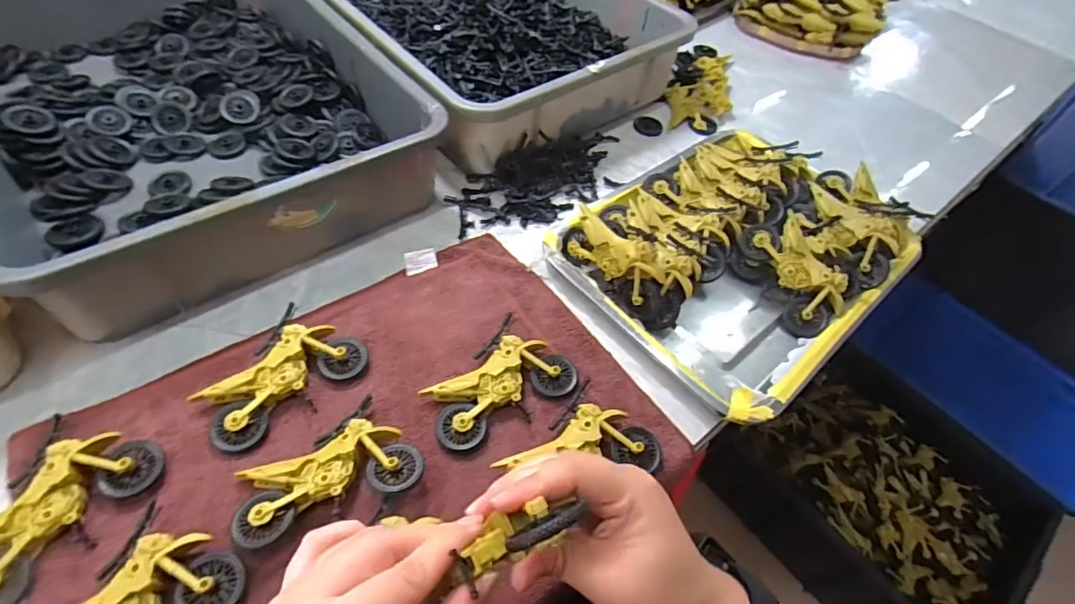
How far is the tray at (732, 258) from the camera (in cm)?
52.4
